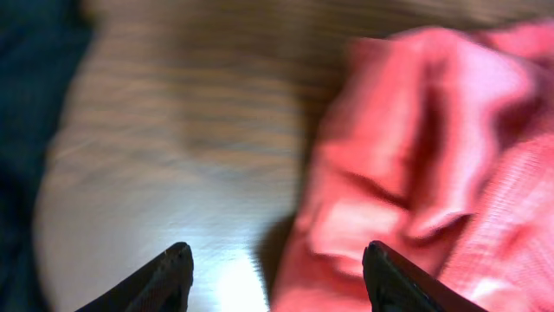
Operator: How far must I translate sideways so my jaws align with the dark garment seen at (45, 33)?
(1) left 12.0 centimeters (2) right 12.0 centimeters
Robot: 1
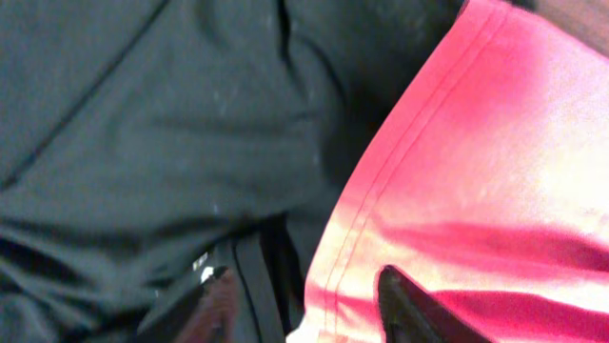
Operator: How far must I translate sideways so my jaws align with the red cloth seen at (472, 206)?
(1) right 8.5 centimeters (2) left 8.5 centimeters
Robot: 1
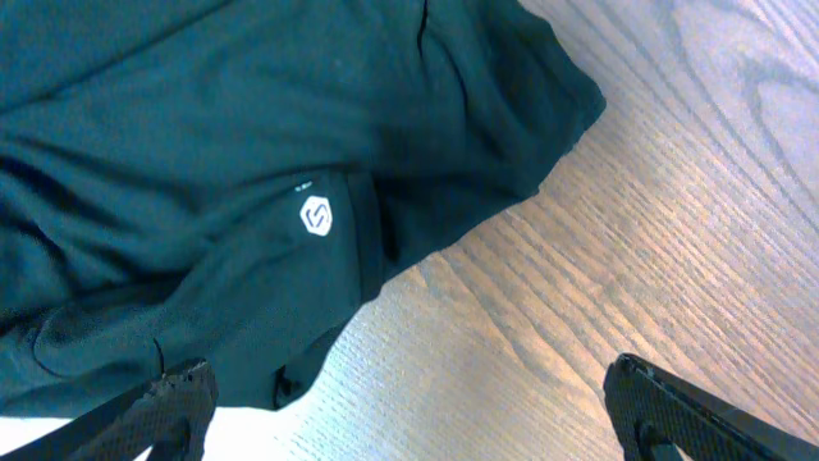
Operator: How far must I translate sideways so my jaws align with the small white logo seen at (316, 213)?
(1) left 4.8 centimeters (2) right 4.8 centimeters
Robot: 1
